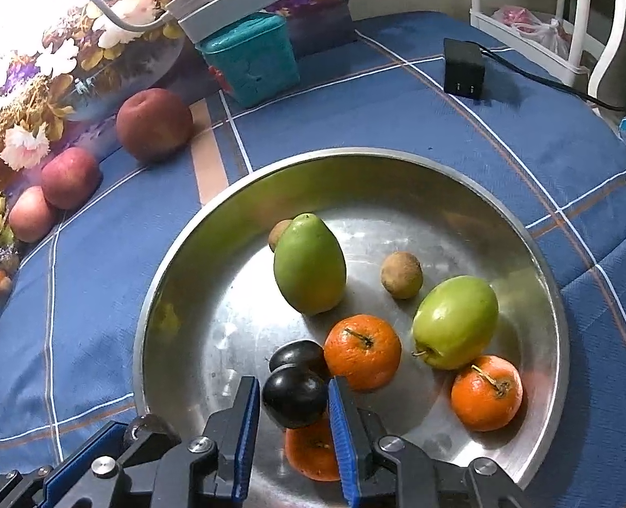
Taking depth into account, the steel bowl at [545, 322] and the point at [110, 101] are 45 cm apart.
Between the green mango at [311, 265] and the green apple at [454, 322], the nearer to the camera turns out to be the green apple.
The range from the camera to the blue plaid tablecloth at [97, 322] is 21 cm.
